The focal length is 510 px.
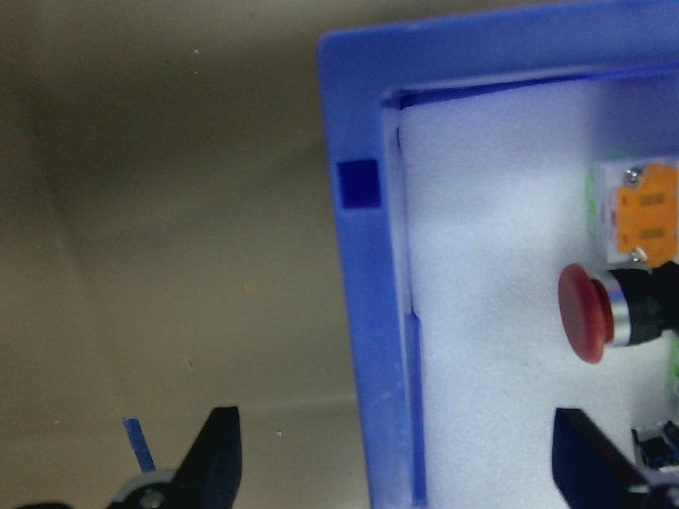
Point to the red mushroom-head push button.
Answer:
(584,313)

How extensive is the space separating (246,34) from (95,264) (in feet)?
0.458

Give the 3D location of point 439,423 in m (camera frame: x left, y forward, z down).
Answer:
(-0.051, 0.259, 0.086)

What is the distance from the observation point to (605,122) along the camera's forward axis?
0.211m

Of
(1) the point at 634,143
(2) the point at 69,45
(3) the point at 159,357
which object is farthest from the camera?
(3) the point at 159,357

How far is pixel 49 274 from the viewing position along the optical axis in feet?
0.890

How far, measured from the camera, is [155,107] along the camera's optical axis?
0.779 feet

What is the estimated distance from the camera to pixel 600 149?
0.701 ft

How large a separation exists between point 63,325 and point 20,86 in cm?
12.3

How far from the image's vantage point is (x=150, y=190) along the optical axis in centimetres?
25.0

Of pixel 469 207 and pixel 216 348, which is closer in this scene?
pixel 469 207

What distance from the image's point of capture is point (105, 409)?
28.8 cm

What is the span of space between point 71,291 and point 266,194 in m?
0.122

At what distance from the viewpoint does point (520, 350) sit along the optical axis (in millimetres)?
242

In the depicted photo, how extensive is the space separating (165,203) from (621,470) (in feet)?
0.709

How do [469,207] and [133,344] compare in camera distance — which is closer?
[469,207]

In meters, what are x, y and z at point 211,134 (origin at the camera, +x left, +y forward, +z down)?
(0.060, 0.238, -0.056)

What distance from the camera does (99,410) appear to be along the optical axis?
0.289 metres
